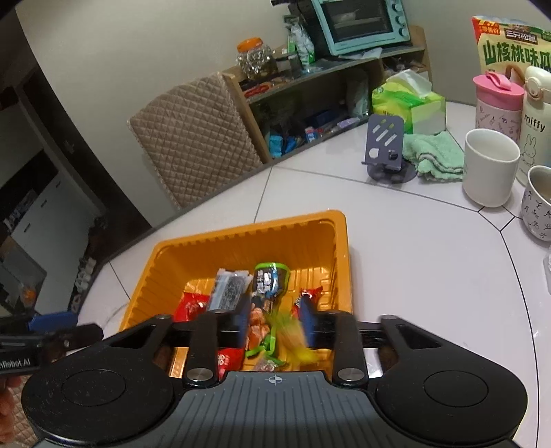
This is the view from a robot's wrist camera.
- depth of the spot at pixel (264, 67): 35 inches
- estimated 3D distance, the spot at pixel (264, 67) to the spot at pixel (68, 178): 106 inches
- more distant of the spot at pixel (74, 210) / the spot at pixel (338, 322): the spot at pixel (74, 210)
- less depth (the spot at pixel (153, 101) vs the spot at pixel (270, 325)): the spot at pixel (270, 325)
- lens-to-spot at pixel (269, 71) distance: 36 inches
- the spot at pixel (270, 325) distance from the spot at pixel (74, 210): 118 inches
